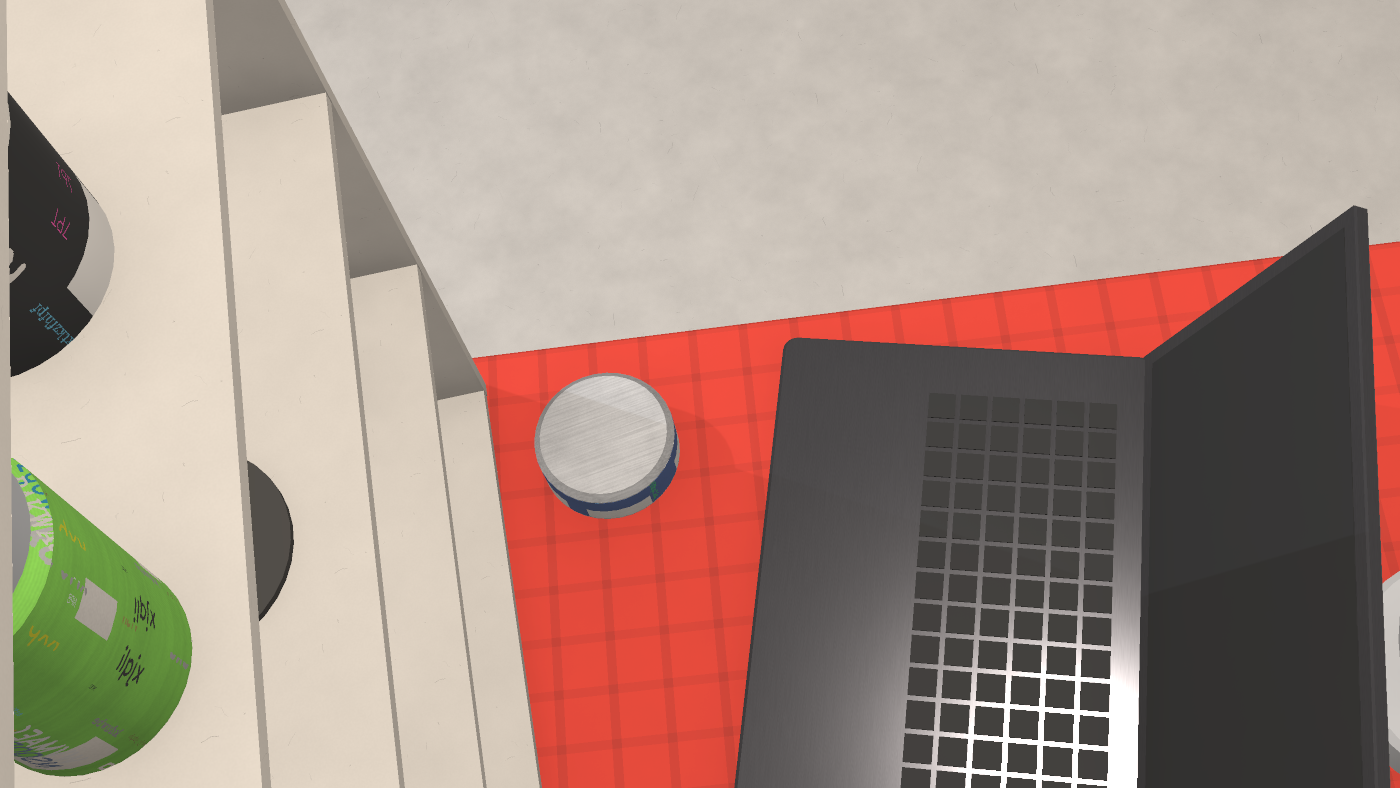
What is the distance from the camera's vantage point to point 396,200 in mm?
2052

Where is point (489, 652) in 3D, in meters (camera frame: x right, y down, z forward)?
(-0.123, 0.151, 1.033)

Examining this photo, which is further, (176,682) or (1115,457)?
(1115,457)

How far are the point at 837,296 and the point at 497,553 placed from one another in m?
0.940

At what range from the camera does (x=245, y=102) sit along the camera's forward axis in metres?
0.807

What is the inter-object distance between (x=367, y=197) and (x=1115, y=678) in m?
0.484

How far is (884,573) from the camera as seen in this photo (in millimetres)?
1023

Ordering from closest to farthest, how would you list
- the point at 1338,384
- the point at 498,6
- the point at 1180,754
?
the point at 1338,384
the point at 1180,754
the point at 498,6

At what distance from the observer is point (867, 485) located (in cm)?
104.7

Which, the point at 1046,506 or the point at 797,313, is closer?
the point at 1046,506

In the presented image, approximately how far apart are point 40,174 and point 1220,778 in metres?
0.631

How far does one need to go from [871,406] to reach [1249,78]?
1120 mm

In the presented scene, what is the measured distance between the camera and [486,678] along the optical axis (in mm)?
1027

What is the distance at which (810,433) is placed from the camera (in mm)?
1065

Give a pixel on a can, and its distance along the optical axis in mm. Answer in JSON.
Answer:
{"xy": [607, 445], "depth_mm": 1051}

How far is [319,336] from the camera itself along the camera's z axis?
2.485 feet

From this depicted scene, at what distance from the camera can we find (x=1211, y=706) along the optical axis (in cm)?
90.3

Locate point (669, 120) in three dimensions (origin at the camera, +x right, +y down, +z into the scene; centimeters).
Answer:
(-3.6, -31.9, 205.7)
